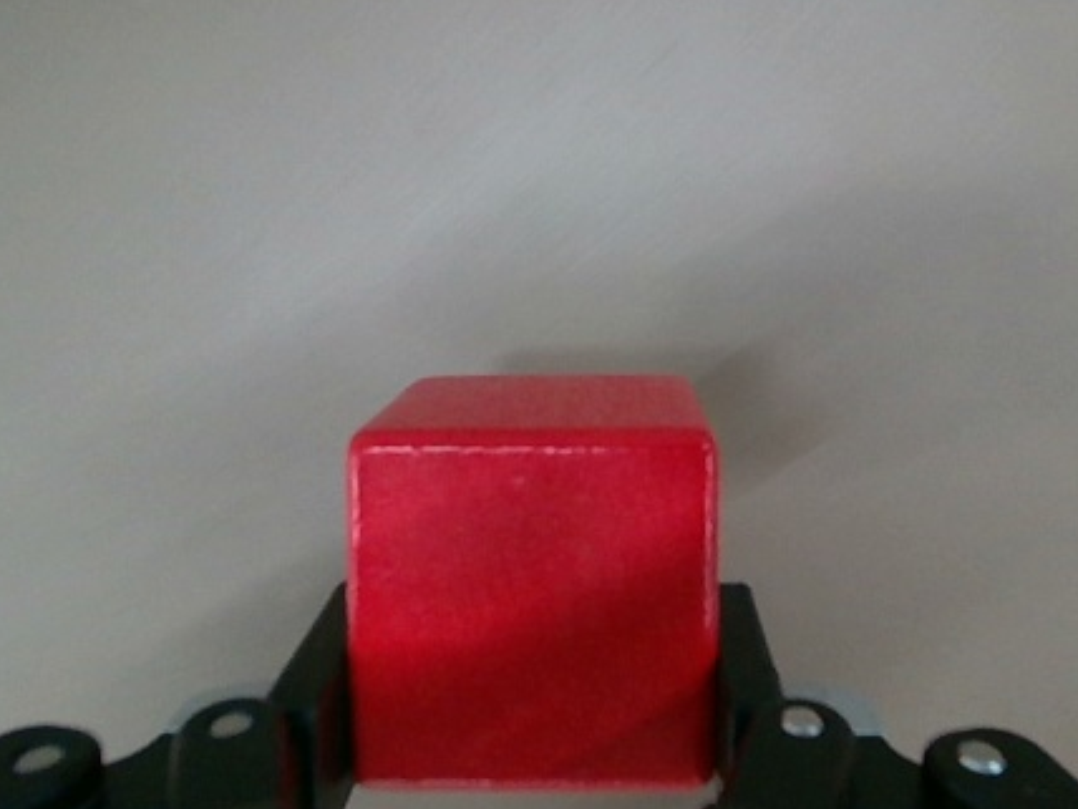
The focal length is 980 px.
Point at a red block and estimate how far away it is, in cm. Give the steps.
Location: (535, 512)
Edges: (348, 582), (716, 582)
Span in the image = 716 - 348 = 368 px
Actual span ≈ 4.9 cm
Distance from the camera = focal length * actual span / span in the image = 980 * 4.9 / 368 = 13.0 cm
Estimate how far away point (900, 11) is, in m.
0.23
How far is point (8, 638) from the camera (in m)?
0.22
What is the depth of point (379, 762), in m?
0.13
